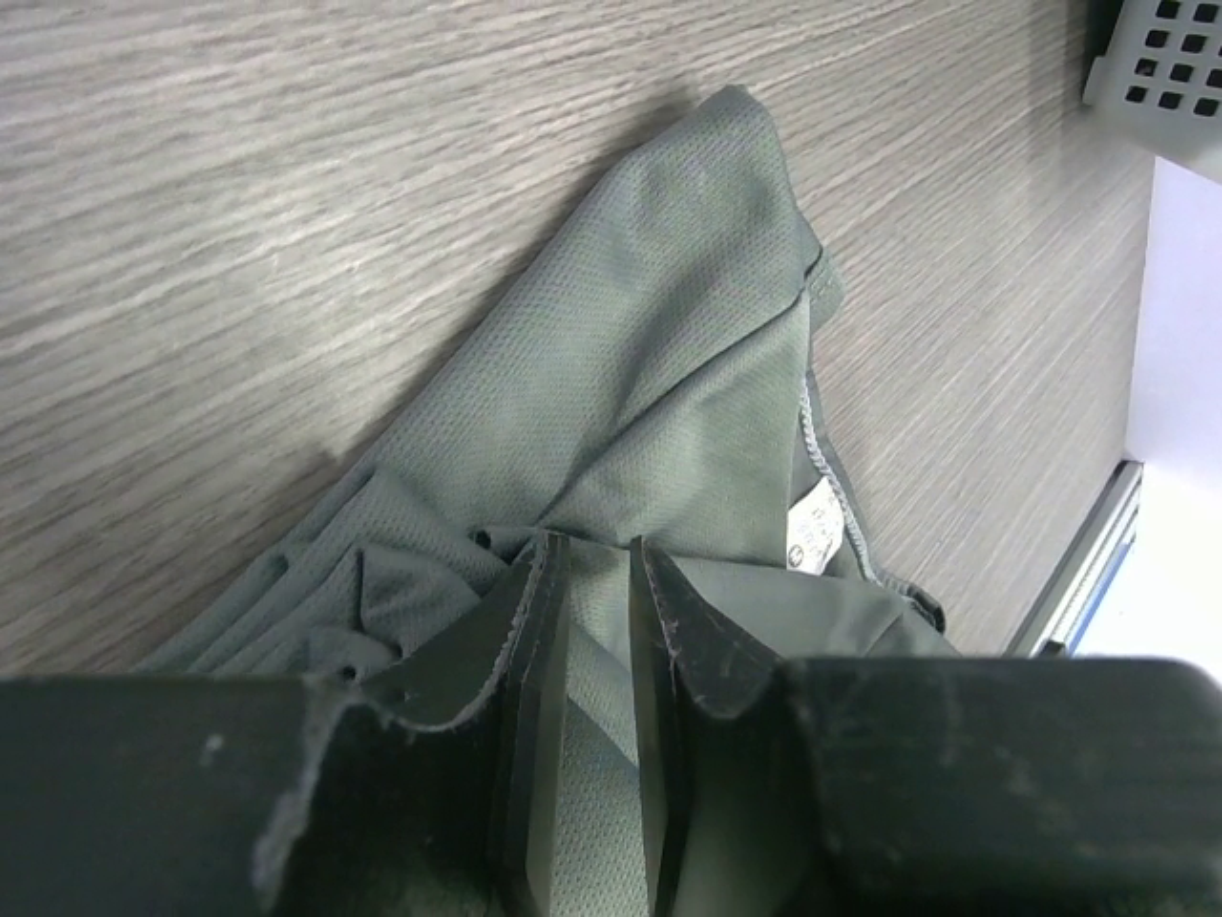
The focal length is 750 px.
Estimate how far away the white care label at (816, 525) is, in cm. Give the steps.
Physical span ≈ 2.8 cm
Endpoints: (816, 486), (816, 574)
Span in the image = 574 − 486 = 88 px
Depth = focal length × physical span / span in the image = 750 × 2.8 / 88 = 23.9 cm
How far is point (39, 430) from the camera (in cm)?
9.4
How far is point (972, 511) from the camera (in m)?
0.344
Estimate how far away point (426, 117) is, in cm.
12.3
